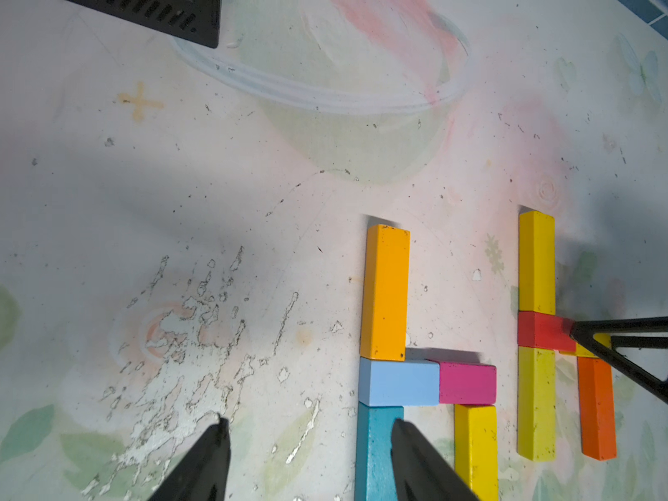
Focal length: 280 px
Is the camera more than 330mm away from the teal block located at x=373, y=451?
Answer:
No.
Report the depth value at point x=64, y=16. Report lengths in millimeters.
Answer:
152
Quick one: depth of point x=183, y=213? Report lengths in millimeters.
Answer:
166
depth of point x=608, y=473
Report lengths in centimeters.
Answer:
31.0
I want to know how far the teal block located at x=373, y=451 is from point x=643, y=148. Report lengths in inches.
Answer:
20.4
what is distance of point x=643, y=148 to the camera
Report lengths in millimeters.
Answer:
418
